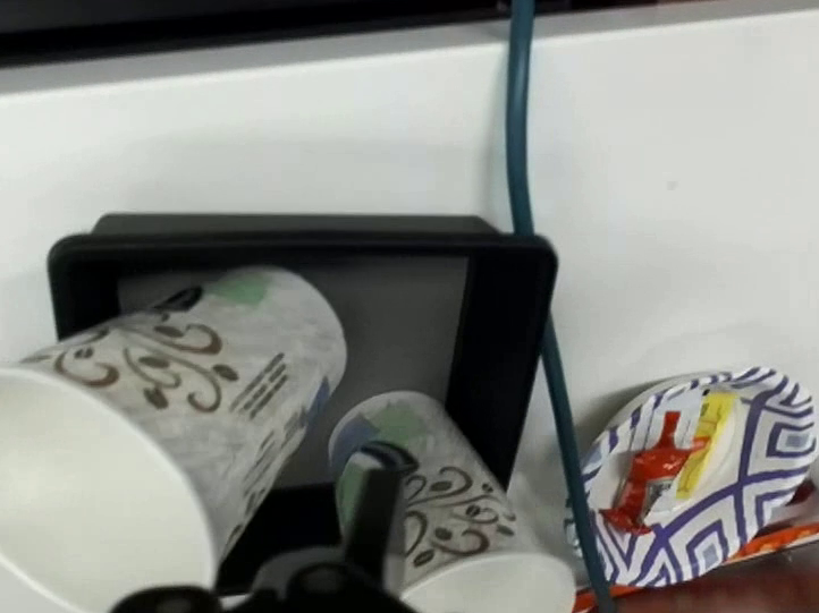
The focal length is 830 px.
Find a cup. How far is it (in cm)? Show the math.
Pixel: (117, 443)
Edges: (109, 322), (214, 579)
Span in the image = √((214 − 109)² + (579 − 322)²) = 278 px
Physical span ≈ 7.9 cm
Depth = focal length × physical span / span in the image = 830 × 7.9 / 278 = 23.6 cm
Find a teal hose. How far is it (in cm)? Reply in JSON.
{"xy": [521, 171], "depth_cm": 33.0}
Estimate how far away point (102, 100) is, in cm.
28.5
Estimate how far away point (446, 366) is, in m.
0.380
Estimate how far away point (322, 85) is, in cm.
30.6
